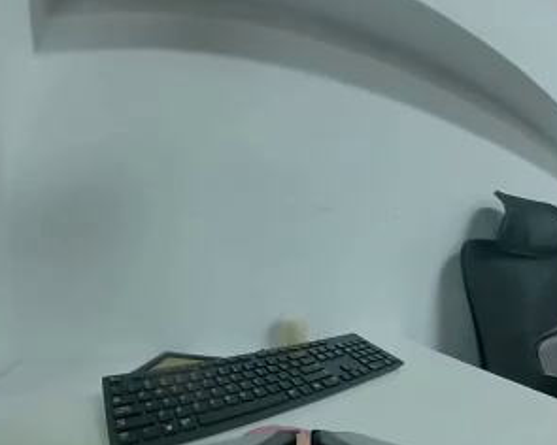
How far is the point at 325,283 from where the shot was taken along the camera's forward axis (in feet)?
1.866

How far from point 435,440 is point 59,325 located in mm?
601

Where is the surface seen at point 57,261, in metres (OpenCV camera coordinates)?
(-0.382, 0.048, 0.436)

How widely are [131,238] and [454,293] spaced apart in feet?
2.558

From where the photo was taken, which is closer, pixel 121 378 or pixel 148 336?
pixel 121 378

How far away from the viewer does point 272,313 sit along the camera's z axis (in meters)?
0.530

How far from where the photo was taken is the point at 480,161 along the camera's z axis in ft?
2.485

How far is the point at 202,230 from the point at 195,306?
136 mm

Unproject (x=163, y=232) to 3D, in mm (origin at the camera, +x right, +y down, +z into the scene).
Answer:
(-201, 13, 494)

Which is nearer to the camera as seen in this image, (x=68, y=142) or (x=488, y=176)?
(x=68, y=142)

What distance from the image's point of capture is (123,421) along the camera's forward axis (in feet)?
0.751

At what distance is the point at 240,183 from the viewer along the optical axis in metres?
0.544

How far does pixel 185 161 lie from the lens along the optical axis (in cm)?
52.0

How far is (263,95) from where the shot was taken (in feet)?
1.891

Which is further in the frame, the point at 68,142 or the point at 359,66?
the point at 359,66

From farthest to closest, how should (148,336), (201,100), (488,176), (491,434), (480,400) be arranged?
(488,176) → (201,100) → (148,336) → (480,400) → (491,434)

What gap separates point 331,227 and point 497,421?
1.481ft

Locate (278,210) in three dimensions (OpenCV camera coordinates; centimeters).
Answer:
(0.0, -2.4, 55.9)

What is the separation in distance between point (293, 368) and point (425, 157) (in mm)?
608

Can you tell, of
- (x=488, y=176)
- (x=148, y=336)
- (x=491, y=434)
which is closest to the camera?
(x=491, y=434)

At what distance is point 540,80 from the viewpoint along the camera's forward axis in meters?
0.667

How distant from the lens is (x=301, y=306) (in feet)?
1.798

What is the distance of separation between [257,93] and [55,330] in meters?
0.576
